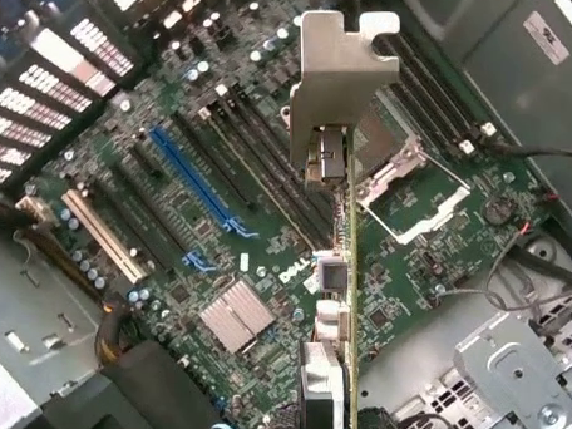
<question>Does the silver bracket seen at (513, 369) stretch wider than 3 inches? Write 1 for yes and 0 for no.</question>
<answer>0</answer>
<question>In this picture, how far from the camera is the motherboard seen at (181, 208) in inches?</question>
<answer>15.2</answer>
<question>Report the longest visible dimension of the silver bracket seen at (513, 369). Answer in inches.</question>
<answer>3.4</answer>
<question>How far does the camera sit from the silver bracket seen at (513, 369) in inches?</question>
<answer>12.3</answer>
